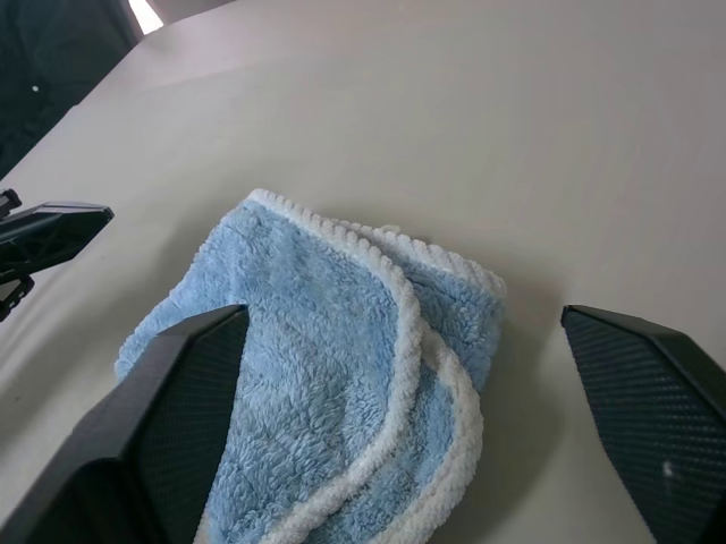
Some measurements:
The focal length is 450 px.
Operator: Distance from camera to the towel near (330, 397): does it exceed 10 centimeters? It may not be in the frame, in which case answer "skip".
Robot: Yes
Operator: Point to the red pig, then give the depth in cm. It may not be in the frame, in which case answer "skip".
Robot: skip
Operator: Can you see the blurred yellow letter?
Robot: No
